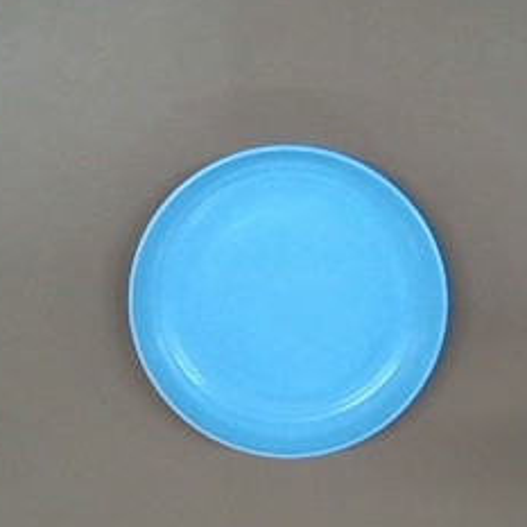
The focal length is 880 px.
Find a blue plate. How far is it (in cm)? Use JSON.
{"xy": [288, 283], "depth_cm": 56.1}
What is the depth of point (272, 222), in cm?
55.4
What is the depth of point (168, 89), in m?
0.543
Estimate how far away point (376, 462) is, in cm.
58.6
